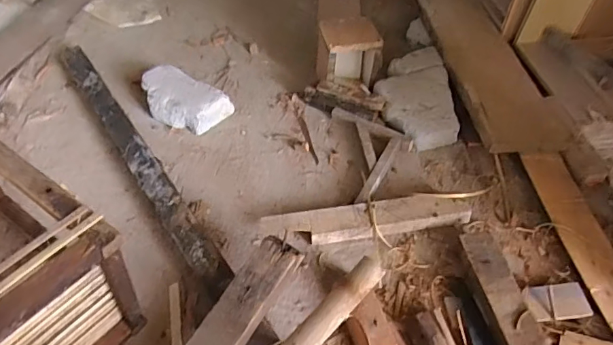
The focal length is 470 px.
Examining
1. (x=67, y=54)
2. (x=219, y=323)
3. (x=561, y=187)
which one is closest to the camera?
(x=219, y=323)

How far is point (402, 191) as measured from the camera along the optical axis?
96.1 centimetres

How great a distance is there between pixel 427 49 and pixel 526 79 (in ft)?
0.805

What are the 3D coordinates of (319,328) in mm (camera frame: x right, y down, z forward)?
(20, 235, 709)

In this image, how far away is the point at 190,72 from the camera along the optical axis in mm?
1239

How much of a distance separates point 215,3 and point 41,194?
102.7cm

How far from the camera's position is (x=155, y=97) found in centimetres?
108.7

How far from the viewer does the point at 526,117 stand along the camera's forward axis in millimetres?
1043

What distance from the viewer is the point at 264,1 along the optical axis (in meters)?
1.489

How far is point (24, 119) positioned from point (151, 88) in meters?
0.312

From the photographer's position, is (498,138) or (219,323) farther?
(498,138)

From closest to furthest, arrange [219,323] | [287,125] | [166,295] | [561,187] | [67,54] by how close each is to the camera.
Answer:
[219,323]
[166,295]
[561,187]
[287,125]
[67,54]

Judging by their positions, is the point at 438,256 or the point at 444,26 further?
the point at 444,26

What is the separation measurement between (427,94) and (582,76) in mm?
390

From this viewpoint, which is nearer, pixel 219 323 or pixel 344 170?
pixel 219 323

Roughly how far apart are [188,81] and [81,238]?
601mm

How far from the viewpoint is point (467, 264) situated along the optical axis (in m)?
0.858

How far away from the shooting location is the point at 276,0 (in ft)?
4.895

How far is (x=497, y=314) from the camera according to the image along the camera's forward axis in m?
0.766

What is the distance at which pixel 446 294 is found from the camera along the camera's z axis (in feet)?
2.712

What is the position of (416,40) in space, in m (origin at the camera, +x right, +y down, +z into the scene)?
(0.299, -0.360, 1.280)

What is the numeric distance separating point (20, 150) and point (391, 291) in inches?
33.74

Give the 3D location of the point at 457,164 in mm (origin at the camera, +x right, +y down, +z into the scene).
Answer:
(333, -17, 1035)
